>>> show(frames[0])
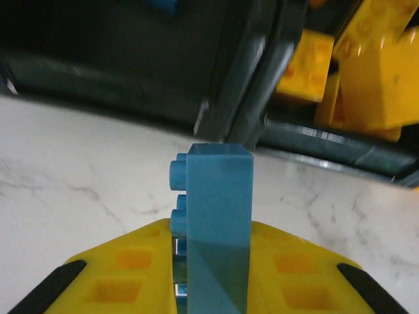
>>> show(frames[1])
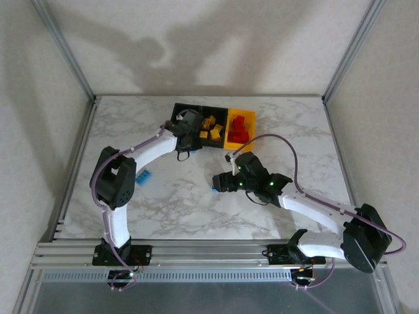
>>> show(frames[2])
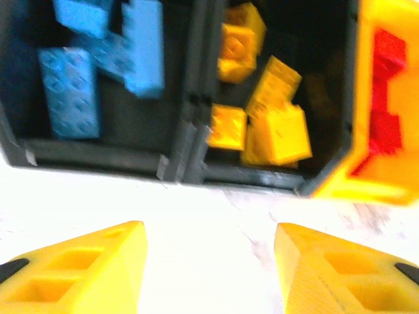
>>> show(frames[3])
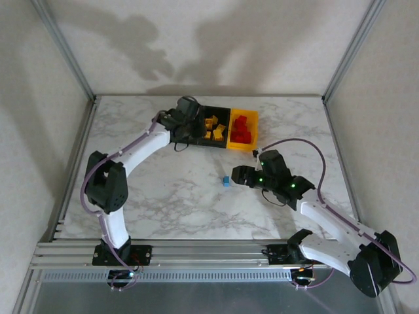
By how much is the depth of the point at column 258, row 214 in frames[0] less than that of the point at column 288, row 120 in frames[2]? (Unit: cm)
2.7 cm
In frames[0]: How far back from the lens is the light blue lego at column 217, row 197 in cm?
7.2 cm
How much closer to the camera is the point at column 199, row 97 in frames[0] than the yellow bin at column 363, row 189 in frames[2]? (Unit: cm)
11.6 cm
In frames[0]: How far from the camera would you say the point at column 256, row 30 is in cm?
9.0 cm
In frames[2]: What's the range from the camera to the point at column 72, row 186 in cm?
21.4 cm
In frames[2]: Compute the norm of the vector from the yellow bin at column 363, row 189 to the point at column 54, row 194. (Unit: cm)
27.3 cm
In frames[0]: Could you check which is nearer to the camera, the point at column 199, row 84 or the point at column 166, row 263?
The point at column 166, row 263
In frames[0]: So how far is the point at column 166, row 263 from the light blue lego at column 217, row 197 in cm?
2.2 cm
